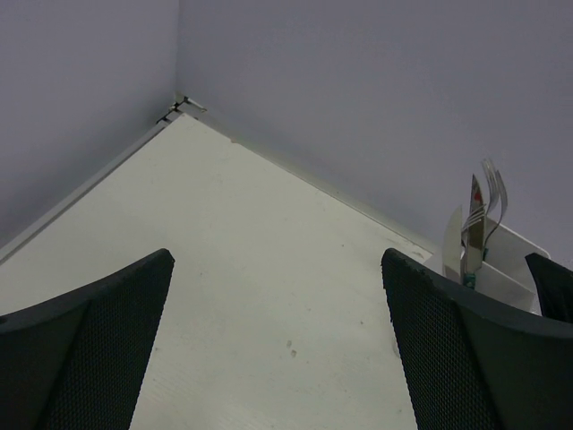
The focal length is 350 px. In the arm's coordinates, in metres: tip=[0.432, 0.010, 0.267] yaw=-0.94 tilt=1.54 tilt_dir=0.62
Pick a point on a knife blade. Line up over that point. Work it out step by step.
Knife blade: pixel (452, 236)
Spot straight below the gripper: (204, 402)
Error right in the image ≈ 0.196 m
Error up in the image ≈ 0.119 m
Image right, in the arm's axes = (cos(yaw), sin(yaw)) = (cos(-0.94), sin(-0.94)) = (0.590, -0.808)
Image up, in the arm's axes = (-sin(yaw), cos(yaw)) = (0.808, 0.590)
Move = error right × image right + error up × image up = 0.196 × (0.590, -0.808) + 0.119 × (0.808, 0.590) = (0.212, -0.088) m
Goal = tip + move = (0.432, 0.010) + (0.212, -0.088) = (0.644, -0.078) m
Length of the move = √(0.212² + (-0.088)²) = 0.230 m
Already lined up (within 0.02 m)? 0.230 ≥ 0.02, so no
